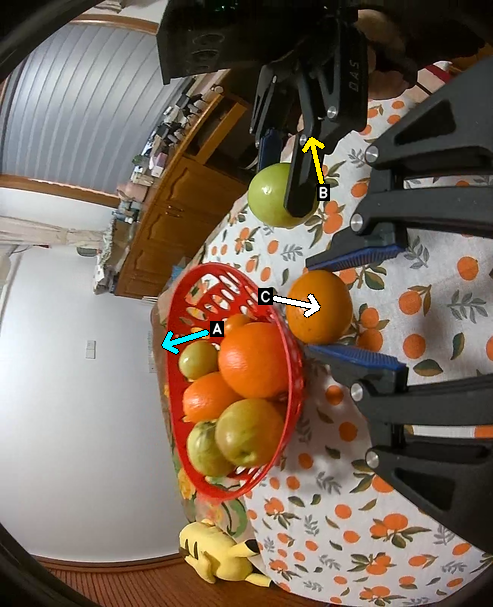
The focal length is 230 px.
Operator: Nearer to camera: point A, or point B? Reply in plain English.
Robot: In this photo, of point A and point B, the one closer to the camera is point B.
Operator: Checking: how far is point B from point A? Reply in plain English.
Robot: Point A lies at a distance from point B of about 136.1 cm.
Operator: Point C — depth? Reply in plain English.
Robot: Point C sits 10.1 cm from the camera.
